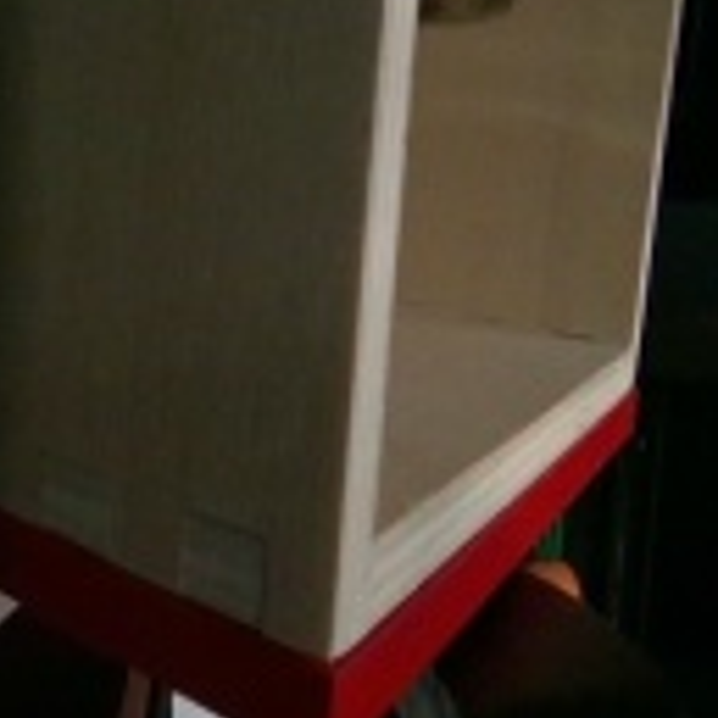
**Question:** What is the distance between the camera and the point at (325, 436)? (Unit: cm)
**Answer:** 6.2

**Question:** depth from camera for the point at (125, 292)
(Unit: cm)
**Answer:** 6.9

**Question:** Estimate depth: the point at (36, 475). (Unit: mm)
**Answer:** 75

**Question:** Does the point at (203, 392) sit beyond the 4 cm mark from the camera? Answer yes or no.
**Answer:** Yes.

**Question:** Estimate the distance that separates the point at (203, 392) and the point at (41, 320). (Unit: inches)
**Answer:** 0.7

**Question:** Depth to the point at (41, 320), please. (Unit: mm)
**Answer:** 74

